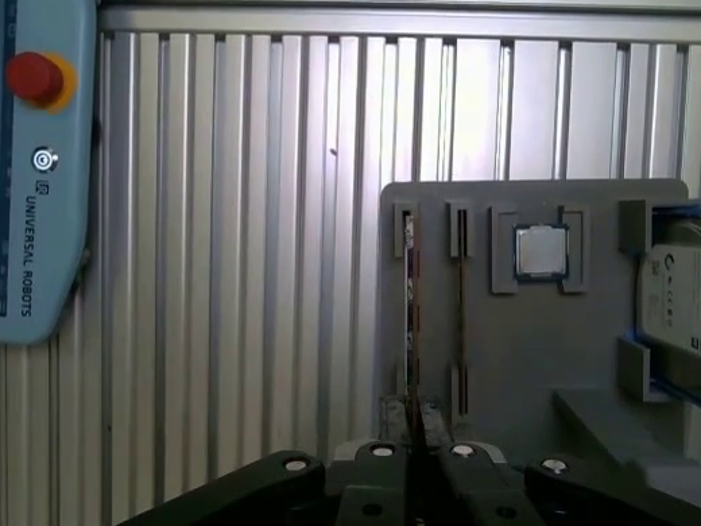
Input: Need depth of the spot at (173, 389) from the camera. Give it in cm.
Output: 39.1 centimeters
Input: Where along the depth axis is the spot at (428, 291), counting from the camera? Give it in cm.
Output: 35.8 centimeters
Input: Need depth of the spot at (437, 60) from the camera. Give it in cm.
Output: 35.6 centimeters
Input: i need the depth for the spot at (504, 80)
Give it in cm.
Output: 35.4 centimeters
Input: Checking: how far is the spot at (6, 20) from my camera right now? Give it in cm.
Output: 34.0 centimeters
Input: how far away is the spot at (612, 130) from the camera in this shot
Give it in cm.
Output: 35.0 centimeters
